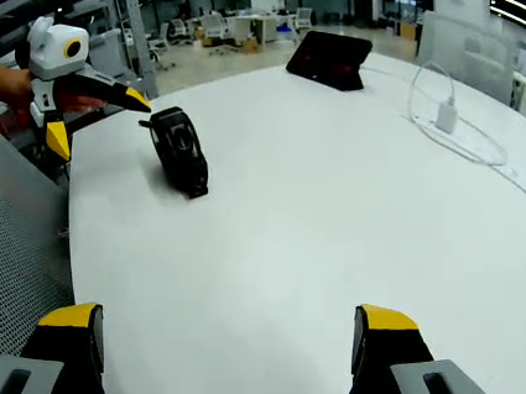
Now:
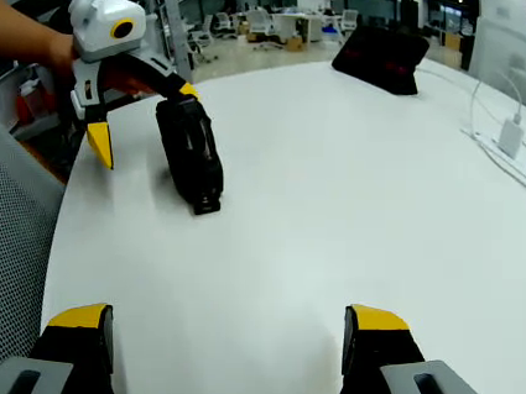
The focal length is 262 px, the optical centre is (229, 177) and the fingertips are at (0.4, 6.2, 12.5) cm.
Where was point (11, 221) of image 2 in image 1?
[27, 226]
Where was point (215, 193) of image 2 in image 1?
[203, 181]
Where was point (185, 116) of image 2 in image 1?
[177, 124]
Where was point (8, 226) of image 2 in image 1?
[25, 231]
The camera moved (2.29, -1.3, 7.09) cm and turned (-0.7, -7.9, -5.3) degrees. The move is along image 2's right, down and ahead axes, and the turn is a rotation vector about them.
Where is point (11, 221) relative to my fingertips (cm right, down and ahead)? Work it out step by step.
In image 1: (27, 226)
Lens distortion: too large to triangulate
Depth by eye ≈ 20.5 cm
Right of the camera ≈ -23.1 cm
Down from the camera ≈ 4.7 cm
From the fingertips = (right, down, depth) - fingertips = (-23.1, 4.7, 20.5) - (0.4, 6.2, 12.5) = (-23.5, -1.5, 8.0) cm
Between the fingers? no
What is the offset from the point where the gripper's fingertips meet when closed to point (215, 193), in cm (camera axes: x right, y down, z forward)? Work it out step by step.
In image 1: (203, 181)
Lens distortion: small
With the camera's turn undone = (203, 181) rotated by (0.7, 7.9, 5.3) degrees = (239, 177)
Disparity in x = 239 - 215 = 24 px
Pixels from centre = 239 - 229 = 10 px
Depth = (focal length · move right - pixels from centre · move ahead) / disparity = (262 · 2.29 - 10 · 7.09) / 24 = (599.98 - 70.9) / 24 = 529.08 / 24 = 22.0 cm
Right of the camera = (x - centre x) · depth / focal length = (215 - 229) · 22.0 / 262 = -1.2 cm
Down from the camera = (y - centre y) · depth / focal length = (193 - 177) · 22.0 / 262 = 1.3 cm
From the fingertips = (right, down, depth) - fingertips = (-1.2, 1.3, 22.0) - (0.4, 6.2, 12.5) = (-1.6, -4.9, 9.5) cm
Between the fingers? no
